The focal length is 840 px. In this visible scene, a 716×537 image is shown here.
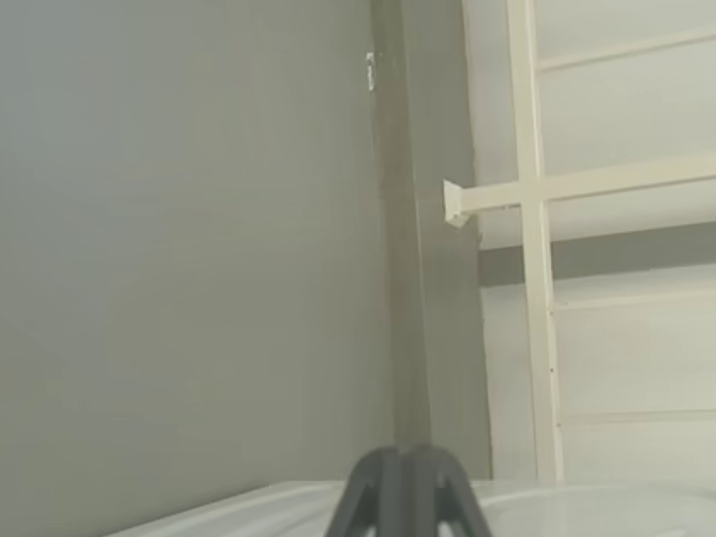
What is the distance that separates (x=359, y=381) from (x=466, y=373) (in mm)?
152

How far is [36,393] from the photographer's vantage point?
73.1 centimetres

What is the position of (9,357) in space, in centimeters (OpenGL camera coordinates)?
(-29.0, -7.6, -71.5)

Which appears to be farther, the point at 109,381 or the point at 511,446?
the point at 511,446

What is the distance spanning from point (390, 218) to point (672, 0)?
45.9cm

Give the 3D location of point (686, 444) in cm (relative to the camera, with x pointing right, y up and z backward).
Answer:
(43.3, -23.5, -106.4)

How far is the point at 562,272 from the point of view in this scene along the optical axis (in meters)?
1.12

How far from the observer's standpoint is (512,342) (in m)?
1.14

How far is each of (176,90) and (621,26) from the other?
0.57 meters

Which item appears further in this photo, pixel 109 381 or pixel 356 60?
pixel 356 60

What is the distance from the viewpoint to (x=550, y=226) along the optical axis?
43.60 inches

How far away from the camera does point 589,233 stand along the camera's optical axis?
1110 millimetres

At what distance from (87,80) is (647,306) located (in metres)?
0.72

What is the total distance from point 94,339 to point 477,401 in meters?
0.56

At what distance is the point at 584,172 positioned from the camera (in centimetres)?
106.5

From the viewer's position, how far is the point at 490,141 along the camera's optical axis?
3.864 ft

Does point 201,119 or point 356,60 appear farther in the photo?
point 356,60

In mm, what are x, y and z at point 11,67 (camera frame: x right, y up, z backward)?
(-295, 170, -744)

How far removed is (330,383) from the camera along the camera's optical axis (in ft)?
3.42

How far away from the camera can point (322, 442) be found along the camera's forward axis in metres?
1.01

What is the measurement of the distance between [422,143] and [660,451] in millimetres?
522
